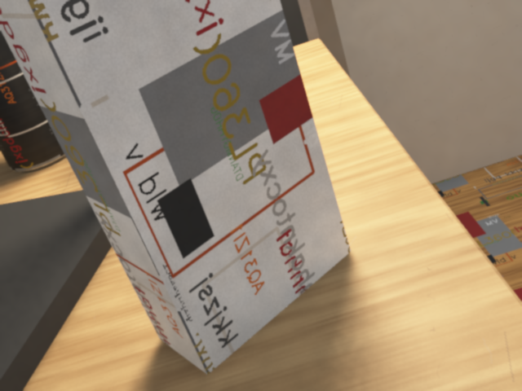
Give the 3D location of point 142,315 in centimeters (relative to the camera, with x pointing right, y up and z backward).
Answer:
(-6.1, -6.2, -32.6)

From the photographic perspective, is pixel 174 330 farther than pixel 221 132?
Yes

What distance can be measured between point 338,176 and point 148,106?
182 mm

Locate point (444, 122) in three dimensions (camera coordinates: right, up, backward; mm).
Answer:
(505, 201, -1746)

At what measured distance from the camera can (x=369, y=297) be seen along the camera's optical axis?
0.286 metres

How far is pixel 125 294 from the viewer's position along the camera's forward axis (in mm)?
347

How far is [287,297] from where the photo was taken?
29.6 centimetres

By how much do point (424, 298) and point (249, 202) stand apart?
8.7cm

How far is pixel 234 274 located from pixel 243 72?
8.5cm

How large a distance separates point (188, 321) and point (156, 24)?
0.119 m

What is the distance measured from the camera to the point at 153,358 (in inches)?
11.61

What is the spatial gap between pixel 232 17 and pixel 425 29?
1481mm

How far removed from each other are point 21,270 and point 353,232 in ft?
0.634

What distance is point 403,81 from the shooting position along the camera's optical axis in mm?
1675

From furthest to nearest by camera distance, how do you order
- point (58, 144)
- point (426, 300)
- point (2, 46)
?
point (58, 144) > point (2, 46) > point (426, 300)

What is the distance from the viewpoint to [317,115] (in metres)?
0.471

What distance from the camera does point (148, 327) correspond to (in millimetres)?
316

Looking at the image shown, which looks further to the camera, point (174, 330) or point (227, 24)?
point (174, 330)

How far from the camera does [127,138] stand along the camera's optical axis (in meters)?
0.226

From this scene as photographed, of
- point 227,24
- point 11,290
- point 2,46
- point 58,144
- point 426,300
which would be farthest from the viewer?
point 58,144

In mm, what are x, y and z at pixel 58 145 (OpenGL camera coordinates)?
(-172, 43, -540)

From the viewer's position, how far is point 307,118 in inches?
10.99

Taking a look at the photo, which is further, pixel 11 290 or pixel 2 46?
pixel 2 46
